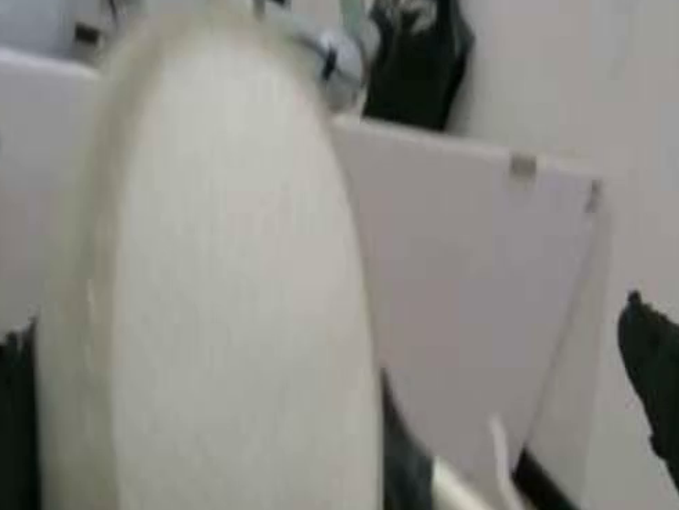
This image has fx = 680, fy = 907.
The surface at (472, 231) vs the surface at (556, 343): is the first one farther from the camera?
no

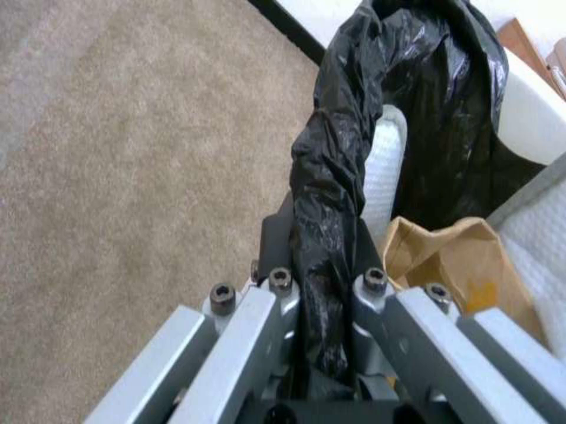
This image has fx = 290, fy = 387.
The surface at (135, 61) vs the black liner near (330, 176): is the first one farther from the camera?
yes

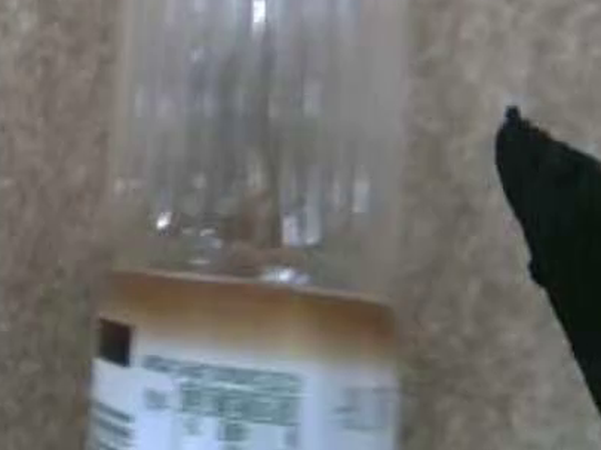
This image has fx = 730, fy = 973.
The surface at (226, 418) vs the surface at (94, 83): is the first one farther from the camera?
no

